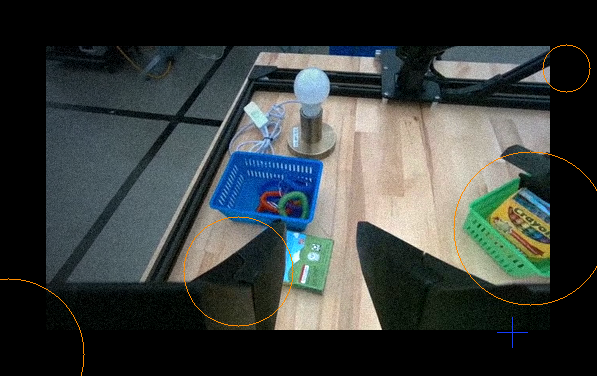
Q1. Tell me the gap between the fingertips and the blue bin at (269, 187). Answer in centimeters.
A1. 34.7

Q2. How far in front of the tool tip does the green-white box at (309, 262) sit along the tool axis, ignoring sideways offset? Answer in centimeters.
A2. 19.4

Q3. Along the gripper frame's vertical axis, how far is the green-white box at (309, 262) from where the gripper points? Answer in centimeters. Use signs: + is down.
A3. 15.4

